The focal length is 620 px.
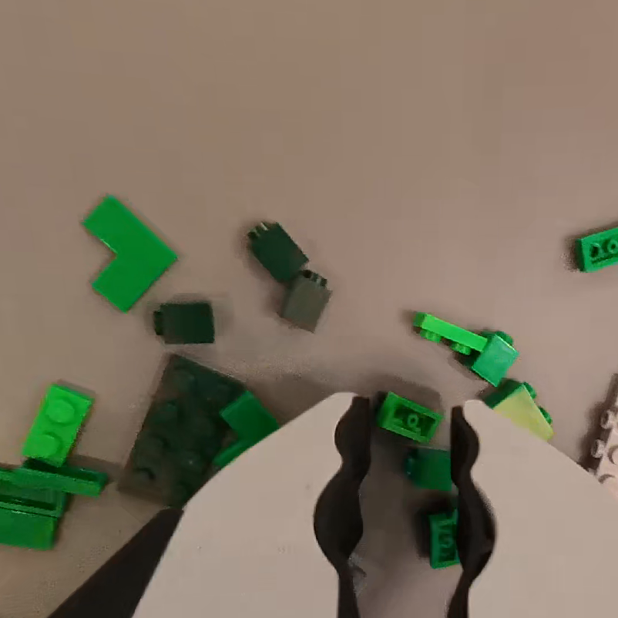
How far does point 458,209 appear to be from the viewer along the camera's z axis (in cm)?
14.5

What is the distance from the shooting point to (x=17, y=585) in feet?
0.459

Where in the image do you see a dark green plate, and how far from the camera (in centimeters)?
(181, 429), 13.8 centimeters

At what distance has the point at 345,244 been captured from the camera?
0.143 meters

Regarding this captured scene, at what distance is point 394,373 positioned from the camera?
0.146 meters

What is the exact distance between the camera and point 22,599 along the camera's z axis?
140 millimetres

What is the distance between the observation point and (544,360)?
0.149m
